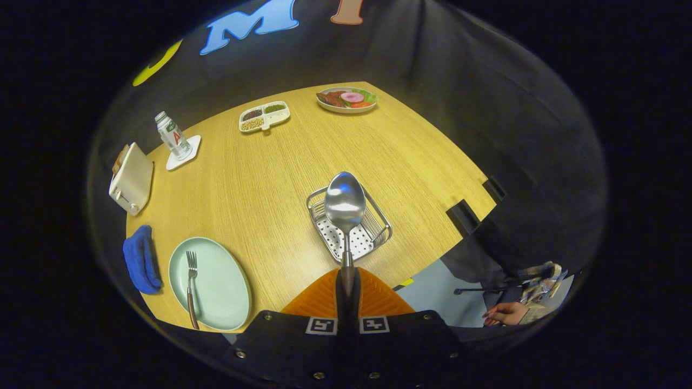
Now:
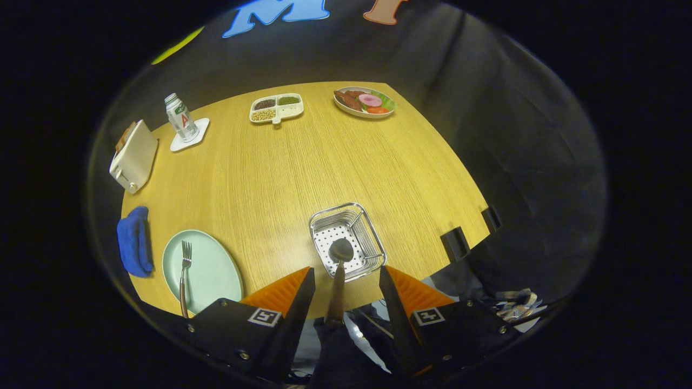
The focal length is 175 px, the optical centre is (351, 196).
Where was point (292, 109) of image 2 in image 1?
[279, 115]
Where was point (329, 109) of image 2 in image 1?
[314, 111]
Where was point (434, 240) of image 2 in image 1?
[441, 216]
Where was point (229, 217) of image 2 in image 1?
[231, 220]
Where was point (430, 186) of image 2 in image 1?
[425, 166]
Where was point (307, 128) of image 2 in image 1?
[296, 130]
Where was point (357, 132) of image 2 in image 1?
[343, 127]
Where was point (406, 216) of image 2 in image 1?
[406, 197]
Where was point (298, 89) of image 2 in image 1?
[282, 97]
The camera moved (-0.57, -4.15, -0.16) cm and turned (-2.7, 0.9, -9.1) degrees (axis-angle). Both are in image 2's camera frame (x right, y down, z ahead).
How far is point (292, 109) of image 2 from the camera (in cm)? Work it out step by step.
Match in image 1: (279, 115)
Lens distortion: too large to triangulate
Depth ≈ 40.5 cm
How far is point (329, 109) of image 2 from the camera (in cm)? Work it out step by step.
Match in image 1: (314, 111)
Lens distortion: too large to triangulate
Depth ≈ 43.5 cm
